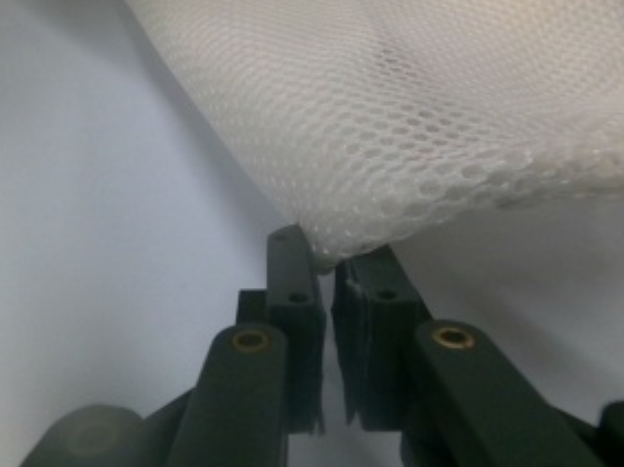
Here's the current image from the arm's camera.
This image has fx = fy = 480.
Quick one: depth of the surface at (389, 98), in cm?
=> 11.9 centimetres
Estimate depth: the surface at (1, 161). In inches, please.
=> 6.6 inches
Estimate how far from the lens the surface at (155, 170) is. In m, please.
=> 0.161 metres
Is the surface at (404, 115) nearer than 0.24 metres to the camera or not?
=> yes
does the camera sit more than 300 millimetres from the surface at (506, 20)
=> no
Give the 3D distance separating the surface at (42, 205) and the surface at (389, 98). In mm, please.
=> 117 millimetres
